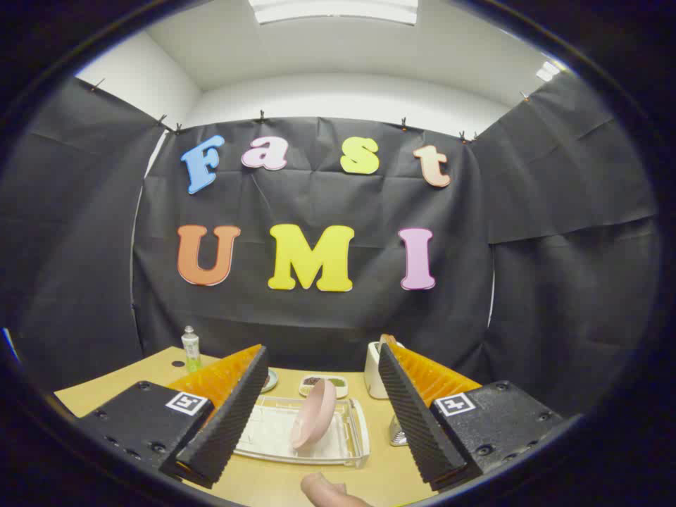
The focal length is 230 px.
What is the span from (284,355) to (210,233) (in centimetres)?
69.0

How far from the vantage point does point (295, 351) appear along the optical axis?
2.824 feet

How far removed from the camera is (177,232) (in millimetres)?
849

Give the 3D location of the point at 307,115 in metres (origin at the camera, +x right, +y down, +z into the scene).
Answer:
(-0.163, -0.908, 1.062)

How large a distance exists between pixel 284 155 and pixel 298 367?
1.113 m

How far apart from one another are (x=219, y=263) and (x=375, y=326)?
28.70 inches

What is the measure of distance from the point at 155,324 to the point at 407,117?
1934 mm

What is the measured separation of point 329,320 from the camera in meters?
0.894

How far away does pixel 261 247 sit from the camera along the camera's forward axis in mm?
901

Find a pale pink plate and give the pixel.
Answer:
(314,422)

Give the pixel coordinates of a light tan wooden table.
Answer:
(110,387)

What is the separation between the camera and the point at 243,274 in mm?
876

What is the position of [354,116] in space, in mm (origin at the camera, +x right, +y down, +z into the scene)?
(107, -914, 1086)

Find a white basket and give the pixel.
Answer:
[373, 371]

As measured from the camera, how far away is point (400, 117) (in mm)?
1116

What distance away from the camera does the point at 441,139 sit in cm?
107.6

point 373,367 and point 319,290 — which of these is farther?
point 319,290

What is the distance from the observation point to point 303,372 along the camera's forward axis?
0.722 meters

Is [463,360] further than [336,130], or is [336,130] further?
[336,130]

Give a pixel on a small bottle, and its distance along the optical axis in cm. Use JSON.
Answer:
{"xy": [191, 348], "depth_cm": 56.0}
